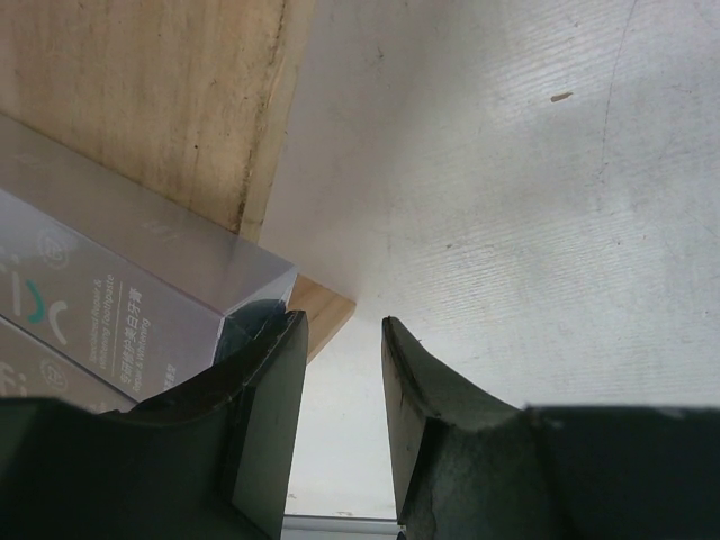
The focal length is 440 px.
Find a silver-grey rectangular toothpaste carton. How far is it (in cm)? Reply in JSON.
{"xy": [133, 286], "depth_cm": 11.3}
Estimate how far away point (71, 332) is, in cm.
12.8
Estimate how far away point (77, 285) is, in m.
0.12
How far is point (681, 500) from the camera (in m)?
0.03
